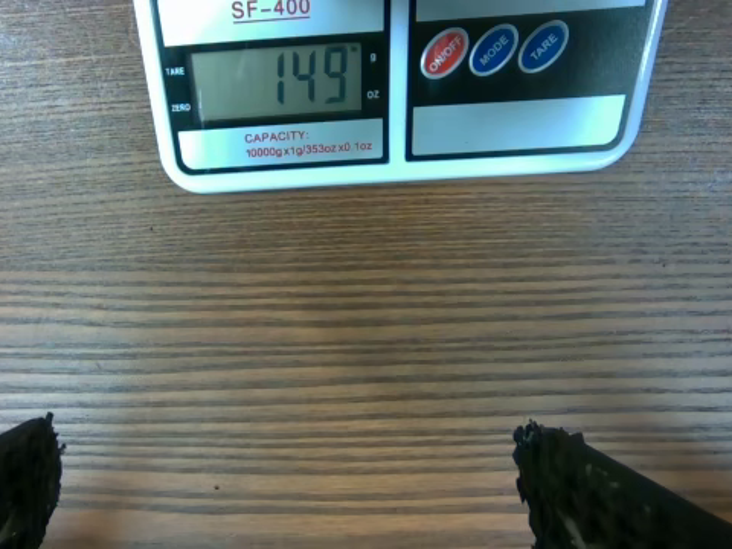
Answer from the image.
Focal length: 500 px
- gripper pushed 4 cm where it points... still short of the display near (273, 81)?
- Yes
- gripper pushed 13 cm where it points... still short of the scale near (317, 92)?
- No
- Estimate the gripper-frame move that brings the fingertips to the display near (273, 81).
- Left 0.7 cm / up 5.9 cm / forward 8.9 cm
